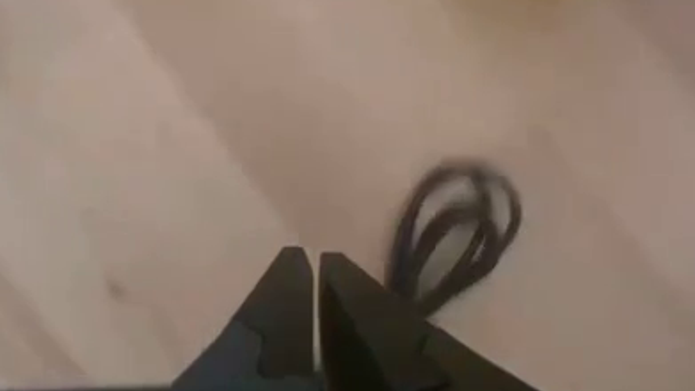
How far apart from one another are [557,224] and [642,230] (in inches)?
1.22

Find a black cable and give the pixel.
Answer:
(457, 235)

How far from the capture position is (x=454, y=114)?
8.50 inches

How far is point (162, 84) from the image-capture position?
20.4 centimetres

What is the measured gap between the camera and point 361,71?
21.2 cm

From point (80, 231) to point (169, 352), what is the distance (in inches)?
2.18

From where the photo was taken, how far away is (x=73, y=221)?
0.202m

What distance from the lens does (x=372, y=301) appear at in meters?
0.084

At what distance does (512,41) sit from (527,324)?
0.102 m

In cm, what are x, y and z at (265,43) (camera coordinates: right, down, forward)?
(-3.0, -5.5, 20.8)

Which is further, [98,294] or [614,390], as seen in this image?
[614,390]

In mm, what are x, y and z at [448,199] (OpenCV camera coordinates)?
(36, 1, 216)

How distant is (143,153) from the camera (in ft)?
0.670

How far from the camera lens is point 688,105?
22.5 centimetres

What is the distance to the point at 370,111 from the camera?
8.37 inches

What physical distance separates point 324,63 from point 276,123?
28 millimetres
